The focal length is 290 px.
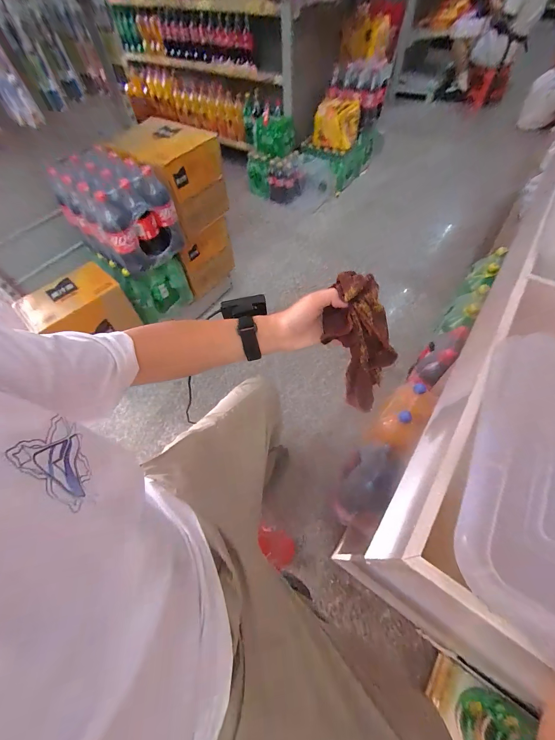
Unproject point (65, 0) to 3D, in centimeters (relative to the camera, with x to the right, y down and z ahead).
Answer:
(-47.6, -82.9, 66.0)

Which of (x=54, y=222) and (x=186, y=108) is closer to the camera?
(x=54, y=222)

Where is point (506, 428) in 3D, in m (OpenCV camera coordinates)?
(0.263, 0.068, 0.341)

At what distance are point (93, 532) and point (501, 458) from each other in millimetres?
414

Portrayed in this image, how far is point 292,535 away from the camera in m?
1.022

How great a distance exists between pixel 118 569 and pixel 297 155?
2216 millimetres

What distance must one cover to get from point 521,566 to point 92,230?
48.20 inches

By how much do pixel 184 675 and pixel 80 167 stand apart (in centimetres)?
123.5

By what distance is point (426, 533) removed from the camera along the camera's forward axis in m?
0.329

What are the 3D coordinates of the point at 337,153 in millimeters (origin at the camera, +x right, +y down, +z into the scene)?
(400, -1440, 1968)

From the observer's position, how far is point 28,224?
1.003 m

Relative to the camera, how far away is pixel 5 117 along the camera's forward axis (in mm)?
801

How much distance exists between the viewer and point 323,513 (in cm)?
103.9

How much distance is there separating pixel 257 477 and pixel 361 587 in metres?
0.604

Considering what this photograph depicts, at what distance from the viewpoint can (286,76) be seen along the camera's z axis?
166.0 cm

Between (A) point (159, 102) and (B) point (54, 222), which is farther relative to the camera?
(A) point (159, 102)

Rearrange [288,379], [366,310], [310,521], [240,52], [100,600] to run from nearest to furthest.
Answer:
[100,600] → [366,310] → [310,521] → [288,379] → [240,52]

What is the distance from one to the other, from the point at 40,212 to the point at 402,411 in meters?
1.299

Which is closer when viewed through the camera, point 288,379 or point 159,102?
point 288,379

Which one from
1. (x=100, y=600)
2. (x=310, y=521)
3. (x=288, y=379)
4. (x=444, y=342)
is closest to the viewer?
(x=100, y=600)

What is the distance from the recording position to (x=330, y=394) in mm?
1251

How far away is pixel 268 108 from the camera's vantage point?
1.814 m

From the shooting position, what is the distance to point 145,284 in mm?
1070
